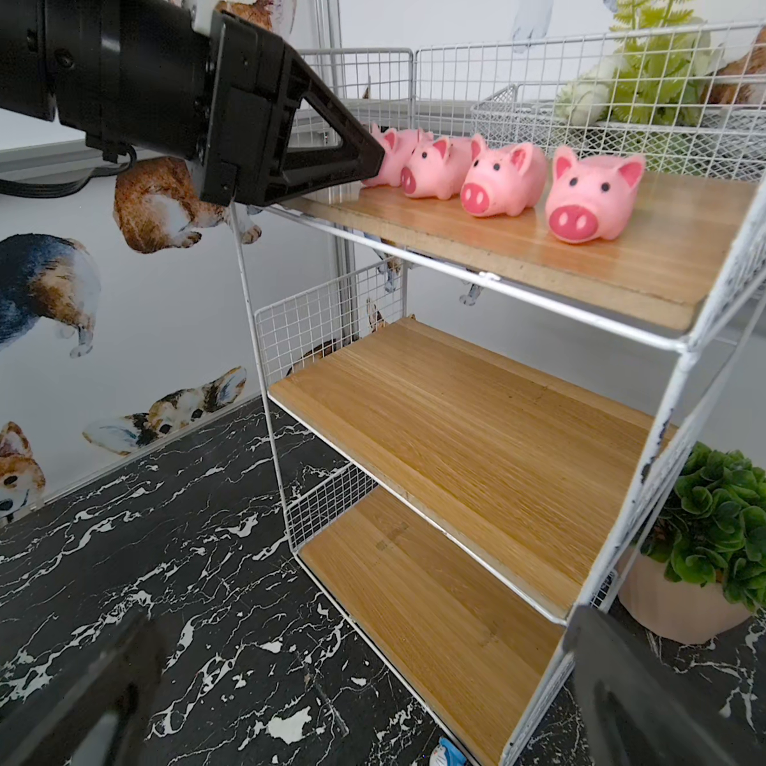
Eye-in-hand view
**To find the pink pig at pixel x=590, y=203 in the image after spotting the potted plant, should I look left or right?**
left

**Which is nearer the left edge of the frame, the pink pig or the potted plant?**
the pink pig

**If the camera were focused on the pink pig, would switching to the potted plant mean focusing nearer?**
no

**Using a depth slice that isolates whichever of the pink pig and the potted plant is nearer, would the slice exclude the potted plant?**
yes

